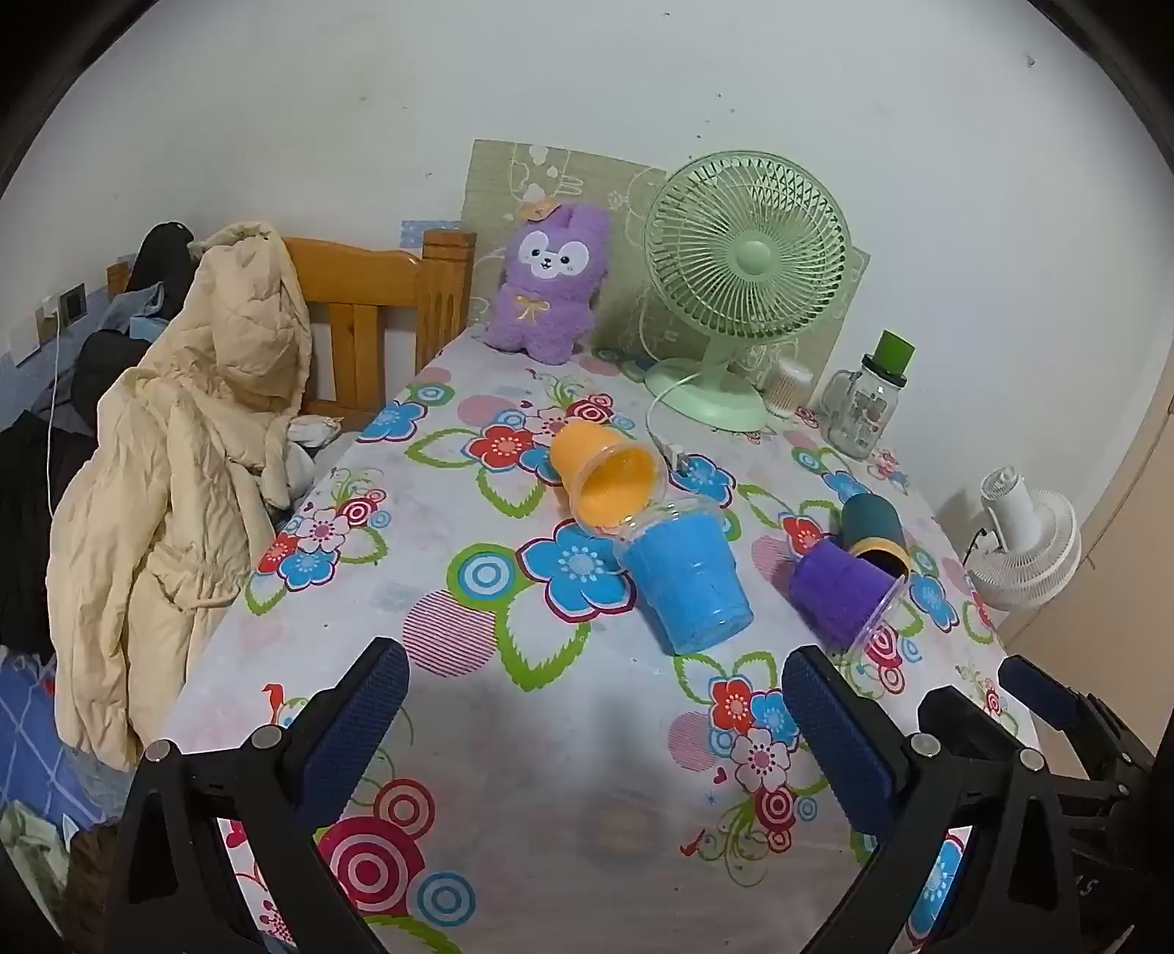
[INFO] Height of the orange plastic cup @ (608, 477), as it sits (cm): 6.7
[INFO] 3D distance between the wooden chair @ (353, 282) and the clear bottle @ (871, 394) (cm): 76.3
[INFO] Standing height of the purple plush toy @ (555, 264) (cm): 18.7
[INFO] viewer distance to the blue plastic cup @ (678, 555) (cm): 25.6
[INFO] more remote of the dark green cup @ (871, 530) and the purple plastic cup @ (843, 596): dark green cup
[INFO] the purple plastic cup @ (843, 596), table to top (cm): 6.6
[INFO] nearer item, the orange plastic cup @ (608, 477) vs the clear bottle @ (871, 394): orange plastic cup
